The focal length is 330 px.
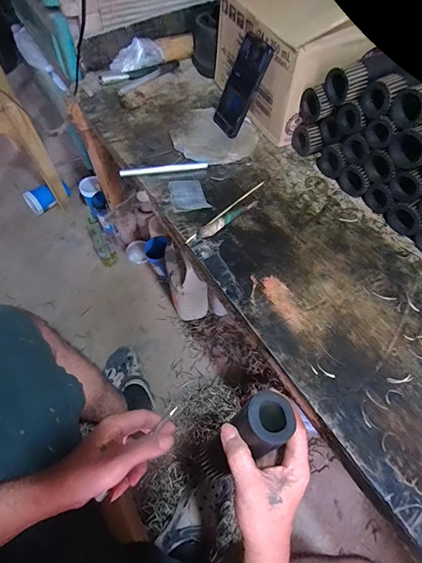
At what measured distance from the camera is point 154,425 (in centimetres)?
40.4

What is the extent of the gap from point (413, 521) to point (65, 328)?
955mm

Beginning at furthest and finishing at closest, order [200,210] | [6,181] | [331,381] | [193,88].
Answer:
[6,181], [193,88], [200,210], [331,381]

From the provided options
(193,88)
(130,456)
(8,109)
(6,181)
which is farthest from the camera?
(6,181)

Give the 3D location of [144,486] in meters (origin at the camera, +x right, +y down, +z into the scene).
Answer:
(-0.148, 0.458, 0.736)

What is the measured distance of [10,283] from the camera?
1092mm

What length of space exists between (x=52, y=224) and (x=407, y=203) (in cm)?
114.6

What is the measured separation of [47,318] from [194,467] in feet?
2.084

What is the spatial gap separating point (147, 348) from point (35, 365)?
505 mm

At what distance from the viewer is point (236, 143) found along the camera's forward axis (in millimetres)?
656

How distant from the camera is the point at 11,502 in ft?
1.016

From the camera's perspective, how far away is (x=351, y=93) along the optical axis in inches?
20.45

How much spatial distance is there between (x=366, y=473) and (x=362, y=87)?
1.785ft

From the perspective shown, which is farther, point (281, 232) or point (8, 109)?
point (8, 109)

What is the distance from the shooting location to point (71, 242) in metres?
1.180

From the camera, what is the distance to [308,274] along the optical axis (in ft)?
1.685

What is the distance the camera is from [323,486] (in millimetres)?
800

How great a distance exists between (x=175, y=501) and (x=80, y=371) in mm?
373

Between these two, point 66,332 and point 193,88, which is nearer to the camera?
point 193,88

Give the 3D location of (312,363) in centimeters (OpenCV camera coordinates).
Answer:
(13.4, 10.9, 43.8)

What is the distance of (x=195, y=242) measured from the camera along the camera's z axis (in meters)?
0.537

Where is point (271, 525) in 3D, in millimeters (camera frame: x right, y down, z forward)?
(56, 224, 303)

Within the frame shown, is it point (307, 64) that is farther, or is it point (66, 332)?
point (66, 332)
